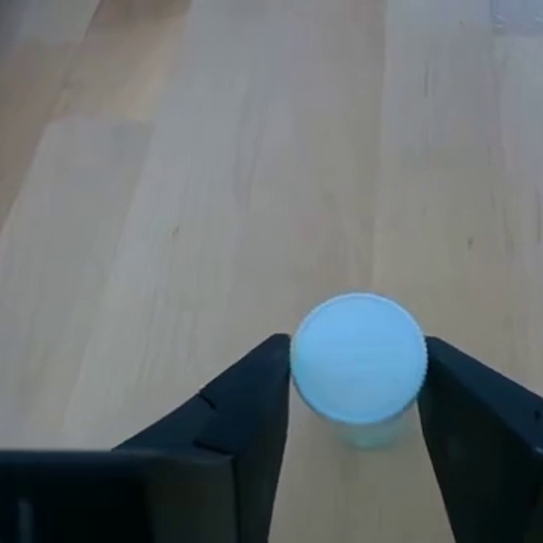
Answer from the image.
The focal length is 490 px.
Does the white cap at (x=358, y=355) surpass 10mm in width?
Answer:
yes
